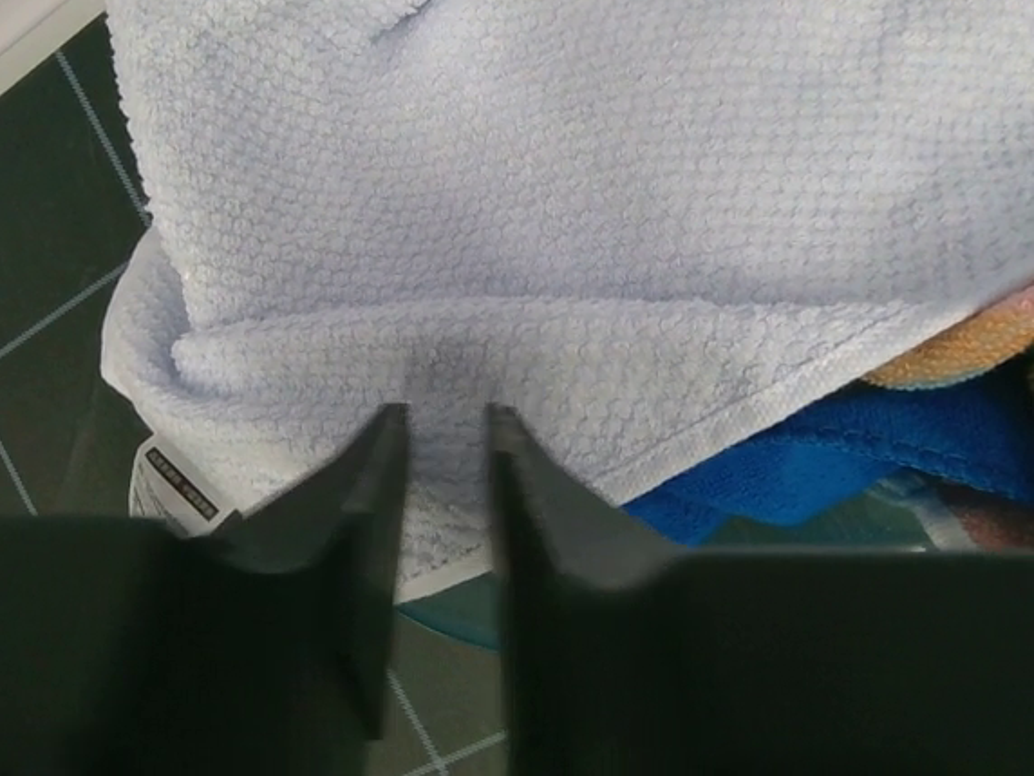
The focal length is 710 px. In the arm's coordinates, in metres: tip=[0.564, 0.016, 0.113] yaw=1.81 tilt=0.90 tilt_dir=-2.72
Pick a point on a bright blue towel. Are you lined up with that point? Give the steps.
Bright blue towel: at (968, 433)
Spot straight below the gripper: (446, 425)
Error right in the image ≈ 0.104 m
Error up in the image ≈ -0.001 m
Image right, in the arm's axes = (cos(yaw), sin(yaw)) = (cos(1.81), sin(1.81)) = (-0.237, 0.972)
Image up, in the arm's axes = (-sin(yaw), cos(yaw)) = (-0.972, -0.237)
Move = error right × image right + error up × image up = 0.104 × (-0.237, 0.972) + (-0.001) × (-0.972, -0.237) = (-0.024, 0.101) m
New position = tip + move = (0.564, 0.016) + (-0.024, 0.101) = (0.540, 0.117) m
Length of the move = √((-0.024)² + 0.101²) = 0.104 m
Lined up (within 0.02 m)? 0.104 ≥ 0.02, so no
